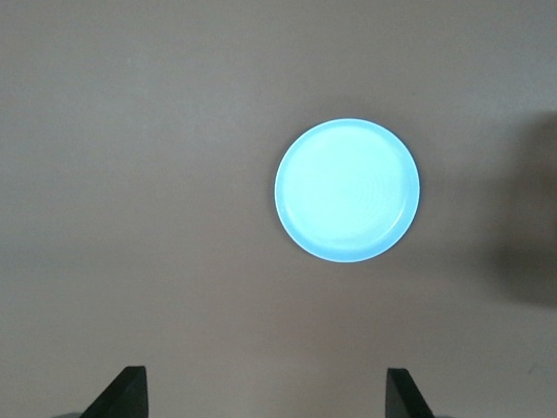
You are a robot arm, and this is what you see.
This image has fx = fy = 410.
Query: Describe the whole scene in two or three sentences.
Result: A round, light blue, plate-like object lies on a plain grayish-brown surface. Two dark gripper fingers poke in at the bottom edge, and a dark shadow falls on the right side.
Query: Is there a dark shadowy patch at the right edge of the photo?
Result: Yes, there is.
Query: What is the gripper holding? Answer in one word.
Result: Nothing
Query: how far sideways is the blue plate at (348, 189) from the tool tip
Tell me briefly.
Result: Just about 3.3 inches to the right.
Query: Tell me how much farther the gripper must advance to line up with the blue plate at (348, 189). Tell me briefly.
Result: About 14.8 inches along the axis.
